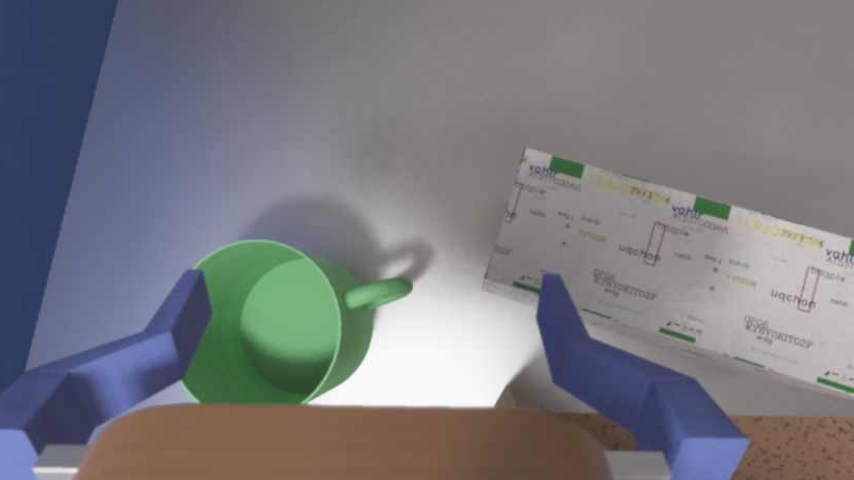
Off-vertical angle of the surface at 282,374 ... 90 deg
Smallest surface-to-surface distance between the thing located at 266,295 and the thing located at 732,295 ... 3.9 centimetres
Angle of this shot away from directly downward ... 9 deg
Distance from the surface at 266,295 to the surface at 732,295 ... 27.5 centimetres
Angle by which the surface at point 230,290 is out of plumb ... 0 deg
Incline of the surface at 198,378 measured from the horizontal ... 90 deg
